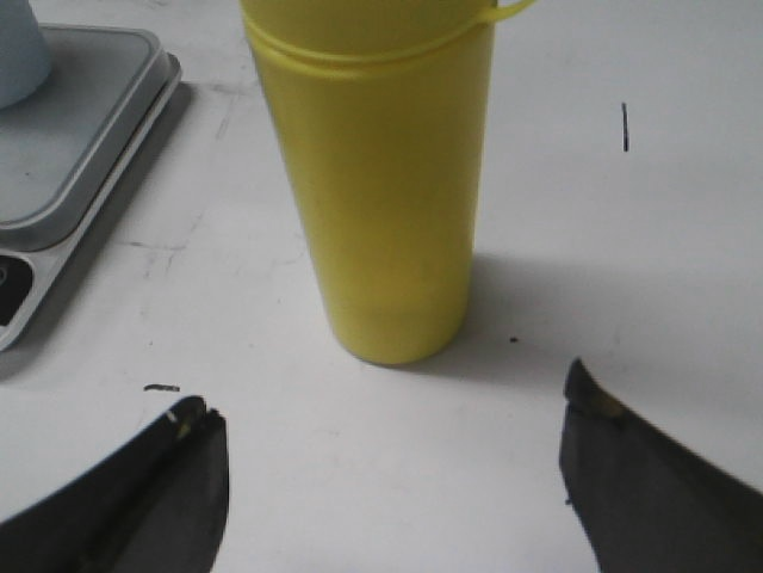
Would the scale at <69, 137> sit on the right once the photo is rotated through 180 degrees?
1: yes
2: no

1

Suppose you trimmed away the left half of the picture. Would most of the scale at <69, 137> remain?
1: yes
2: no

2

